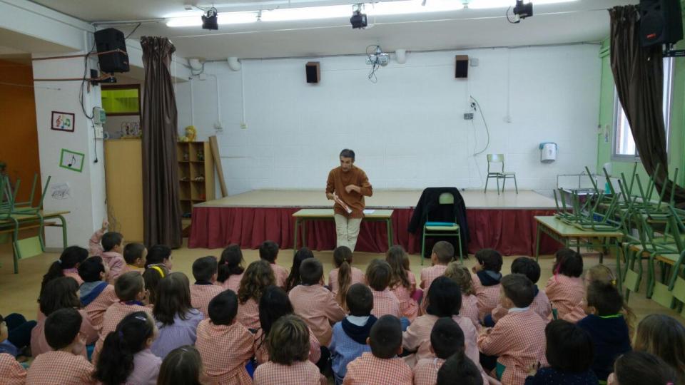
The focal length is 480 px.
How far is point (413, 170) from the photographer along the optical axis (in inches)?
328

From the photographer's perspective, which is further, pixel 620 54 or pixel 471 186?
pixel 471 186

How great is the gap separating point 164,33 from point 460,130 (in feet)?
16.1

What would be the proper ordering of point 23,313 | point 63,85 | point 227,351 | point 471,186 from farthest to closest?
point 471,186 → point 63,85 → point 23,313 → point 227,351

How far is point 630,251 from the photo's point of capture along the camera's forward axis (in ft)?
12.4

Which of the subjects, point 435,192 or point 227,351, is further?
point 435,192

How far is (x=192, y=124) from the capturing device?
8.88 meters

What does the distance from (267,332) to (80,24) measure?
219 inches

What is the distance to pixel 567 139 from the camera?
26.0 feet

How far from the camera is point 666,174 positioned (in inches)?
197

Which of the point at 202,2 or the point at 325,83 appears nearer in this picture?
the point at 202,2

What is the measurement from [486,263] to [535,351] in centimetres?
103

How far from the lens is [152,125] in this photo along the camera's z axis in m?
6.36

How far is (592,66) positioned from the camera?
770cm

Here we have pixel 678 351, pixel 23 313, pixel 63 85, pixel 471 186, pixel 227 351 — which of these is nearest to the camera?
pixel 678 351

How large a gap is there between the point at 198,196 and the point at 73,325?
21.2 feet

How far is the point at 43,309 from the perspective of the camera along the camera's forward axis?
253 centimetres

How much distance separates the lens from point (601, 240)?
14.4 feet

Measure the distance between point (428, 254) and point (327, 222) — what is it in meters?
1.37

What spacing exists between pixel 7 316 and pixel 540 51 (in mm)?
7868

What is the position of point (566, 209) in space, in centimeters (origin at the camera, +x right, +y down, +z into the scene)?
(250, 19, 532)

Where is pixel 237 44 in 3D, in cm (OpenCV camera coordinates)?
(-165, -234, 750)

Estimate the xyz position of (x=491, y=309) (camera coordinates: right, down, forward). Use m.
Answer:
(0.96, 0.75, 3.07)
